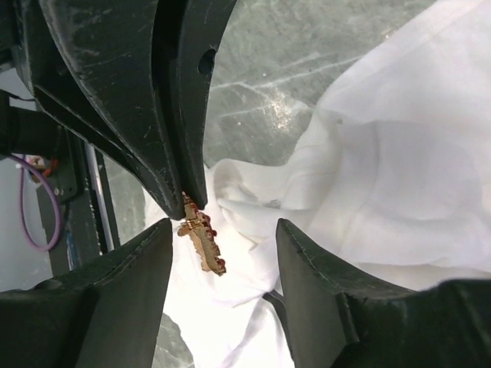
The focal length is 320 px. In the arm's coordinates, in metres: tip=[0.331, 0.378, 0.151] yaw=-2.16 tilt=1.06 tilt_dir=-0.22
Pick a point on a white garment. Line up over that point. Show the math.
White garment: pixel (384, 179)
Spot straight below the gripper: (318, 218)
Error right in the image: about 0.058 m
Error up in the image: about 0.024 m
Image right, in the arm's axes = (cos(yaw), sin(yaw)) = (cos(-2.16), sin(-2.16)) = (-0.556, -0.831)
Image up, in the arm's axes = (-sin(yaw), cos(yaw)) = (0.831, -0.556)
Move = error right * image right + error up * image up = 0.058 * (-0.556, -0.831) + 0.024 * (0.831, -0.556) = (-0.012, -0.062) m
Target = tip + move = (0.331, 0.378) + (-0.012, -0.062) = (0.319, 0.316) m
Length of the move = sqrt((-0.012)^2 + (-0.062)^2) = 0.063 m
Lined up before moving (within 0.02 m)? 0.063 >= 0.02, so no
